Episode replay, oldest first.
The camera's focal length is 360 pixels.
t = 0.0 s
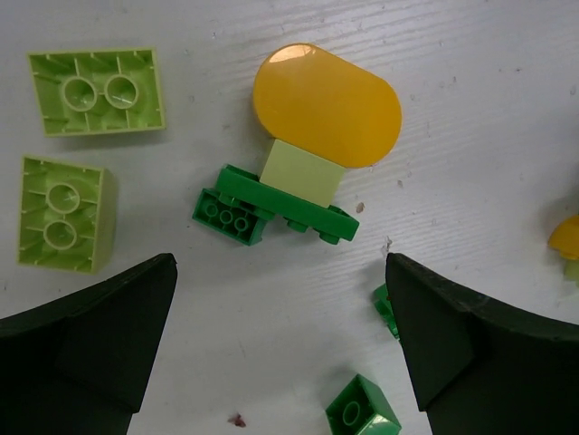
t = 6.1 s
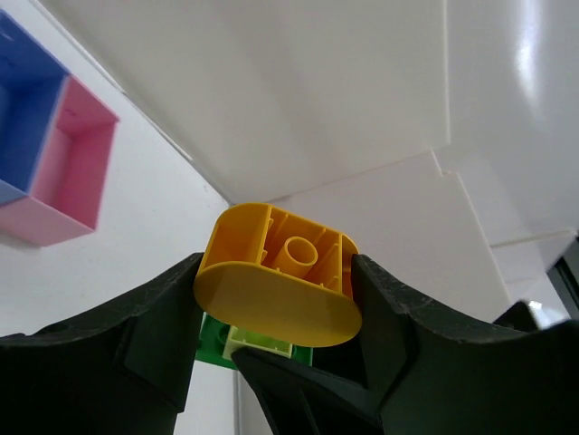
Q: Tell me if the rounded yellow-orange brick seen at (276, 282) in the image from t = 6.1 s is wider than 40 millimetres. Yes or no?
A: Yes.
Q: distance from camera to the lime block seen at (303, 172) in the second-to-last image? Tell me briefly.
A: About 146 millimetres from the camera.
